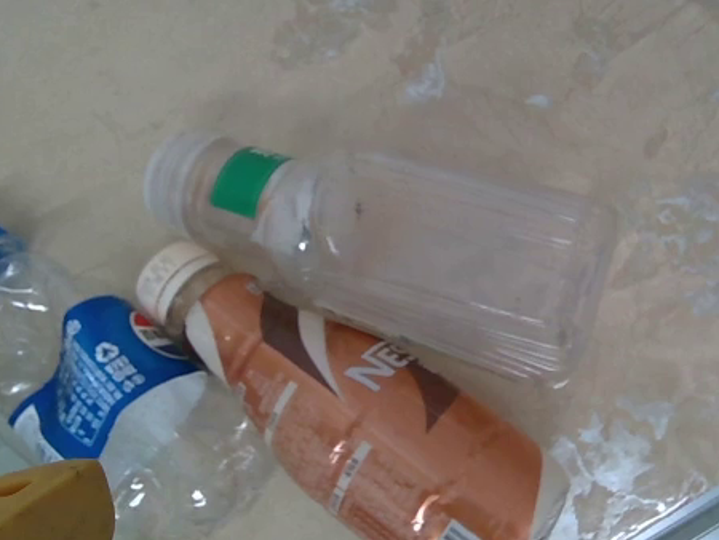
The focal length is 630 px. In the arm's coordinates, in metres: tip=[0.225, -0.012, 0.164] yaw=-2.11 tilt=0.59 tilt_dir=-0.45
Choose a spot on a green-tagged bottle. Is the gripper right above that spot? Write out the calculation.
Green-tagged bottle: pixel (390, 261)
Spot straight below the gripper: (445, 415)
Error right in the image ≈ -0.016 m
Error up in the image ≈ 0.048 m
Image right, in the arm's axes = (cos(yaw), sin(yaw)) = (cos(-2.11), sin(-2.11)) = (-0.513, -0.858)
Image up, in the arm's axes = (-sin(yaw), cos(yaw)) = (0.858, -0.513)
Move = error right × image right + error up × image up = -0.016 × (-0.513, -0.858) + 0.048 × (0.858, -0.513) = (0.049, -0.011) m
New position = tip + move = (0.225, -0.012) + (0.049, -0.011) = (0.274, -0.023) m
Distance to move = √(0.049² + (-0.011)²) = 0.050 m
Lined up (within 0.02 m)? 0.050 ≥ 0.02, so no
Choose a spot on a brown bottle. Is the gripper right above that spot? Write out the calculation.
Brown bottle: pixel (374, 452)
Spot straight below the gripper: (445, 415)
Error right in the image ≈ -0.021 m
Error up in the image ≈ -0.010 m
Image right, in the arm's axes = (cos(yaw), sin(yaw)) = (cos(-2.11), sin(-2.11)) = (-0.513, -0.858)
Image up, in the arm's axes = (-sin(yaw), cos(yaw)) = (0.858, -0.513)
Move = error right × image right + error up × image up = -0.021 × (-0.513, -0.858) + (-0.010) × (0.858, -0.513) = (0.002, 0.023) m
New position = tip + move = (0.225, -0.012) + (0.002, 0.023) = (0.227, 0.011) m
Distance to move = √(0.002² + 0.023²) = 0.023 m
Lined up (within 0.02 m)? 0.023 ≥ 0.02, so no
